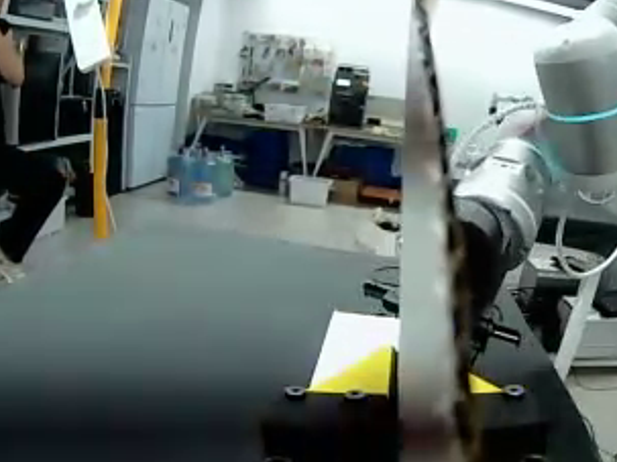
which is deeper the point at [296, 233] or the point at [379, 186]

the point at [379, 186]

which is deeper the point at [76, 78] or the point at [277, 110]

the point at [277, 110]

What's the range from the camera to the point at [220, 271]? (Unit: feet)

approx. 2.0 feet

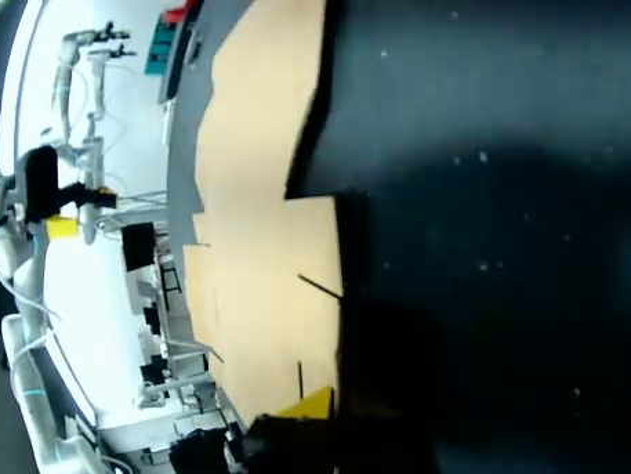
which is deeper the box at [253, 239] or the point at [470, 170]

the box at [253, 239]

which is deeper the point at [234, 114] or the point at [271, 426]

the point at [234, 114]

What's the range from the camera to the point at [234, 270]? (Unit: feet)

approx. 0.7 feet

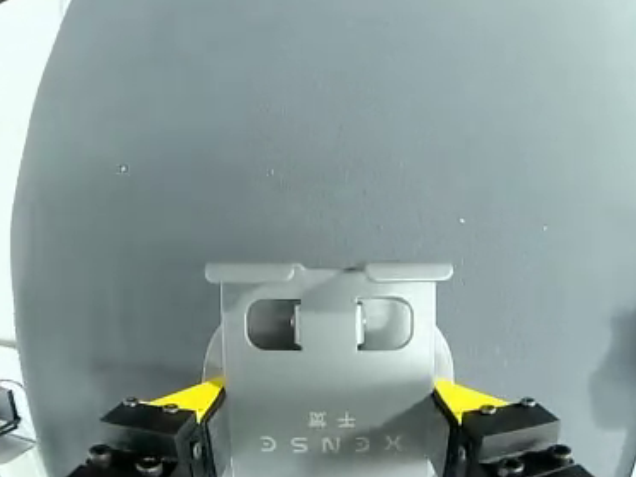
which is deeper the metal phone stand at [323, 395] or the point at [462, 346]

the point at [462, 346]

which is deeper the point at [330, 113] or the point at [339, 325]

the point at [330, 113]

What's the range from the camera to the point at [185, 125]? (Unit: feet)

approx. 0.7 feet

